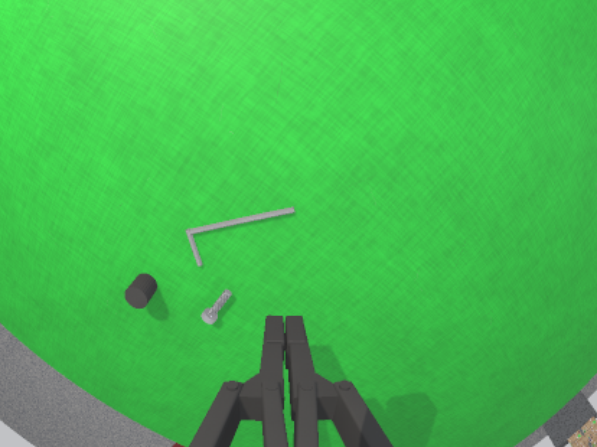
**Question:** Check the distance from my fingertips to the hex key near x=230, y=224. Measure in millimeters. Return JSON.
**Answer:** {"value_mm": 75}

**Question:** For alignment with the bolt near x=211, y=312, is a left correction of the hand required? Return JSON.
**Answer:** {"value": true}

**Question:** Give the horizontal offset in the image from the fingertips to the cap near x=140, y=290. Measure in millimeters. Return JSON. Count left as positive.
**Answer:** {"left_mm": 97}

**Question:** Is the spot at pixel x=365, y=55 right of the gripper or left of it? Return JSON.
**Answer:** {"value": "right"}

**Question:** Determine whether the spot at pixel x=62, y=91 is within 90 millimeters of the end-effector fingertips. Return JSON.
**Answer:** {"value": false}

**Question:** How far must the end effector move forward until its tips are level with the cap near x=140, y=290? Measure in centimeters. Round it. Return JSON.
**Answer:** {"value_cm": 4}

